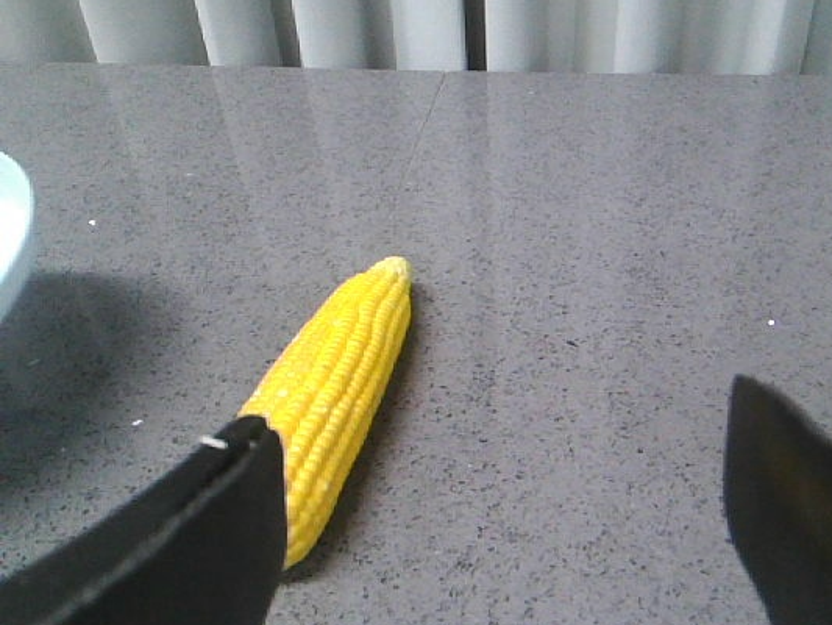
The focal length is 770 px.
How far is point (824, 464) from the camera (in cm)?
9.1
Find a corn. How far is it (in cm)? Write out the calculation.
Pixel: (320, 392)
Opposite edges: (265, 378), (369, 424)
Apparent size = sqrt((369 - 265)^2 + (424 - 378)^2) = 114 px
Real size ≈ 4.7 cm
Distance from the camera = focal length * real size / apparent size = 770 * 4.7 / 114 = 31.7 cm
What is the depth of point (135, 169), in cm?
55.6
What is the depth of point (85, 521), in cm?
31.7
